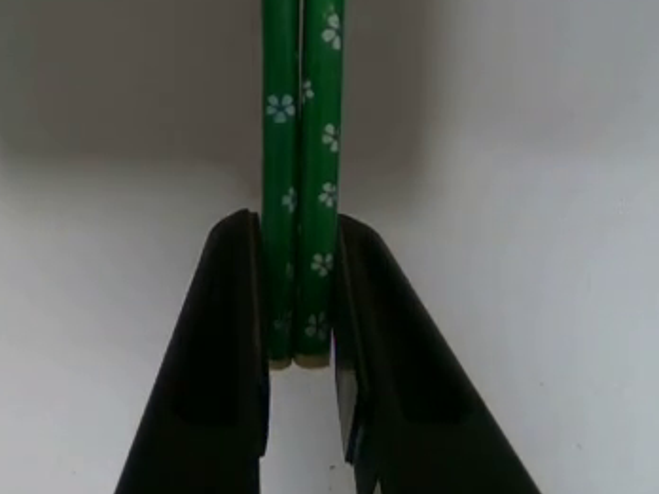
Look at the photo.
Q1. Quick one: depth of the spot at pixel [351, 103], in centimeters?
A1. 13.7 cm.

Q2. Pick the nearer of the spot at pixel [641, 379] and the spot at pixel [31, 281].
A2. The spot at pixel [31, 281].

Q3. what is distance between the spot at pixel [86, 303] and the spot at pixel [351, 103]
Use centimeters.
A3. 8.3 cm.

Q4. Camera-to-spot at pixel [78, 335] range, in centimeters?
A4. 15.8 cm.

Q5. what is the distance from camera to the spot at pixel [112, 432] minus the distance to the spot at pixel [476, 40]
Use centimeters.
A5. 3.9 cm.

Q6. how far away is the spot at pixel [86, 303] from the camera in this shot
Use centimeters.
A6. 15.4 cm.

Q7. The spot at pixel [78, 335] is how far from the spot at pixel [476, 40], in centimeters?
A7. 12.0 cm.

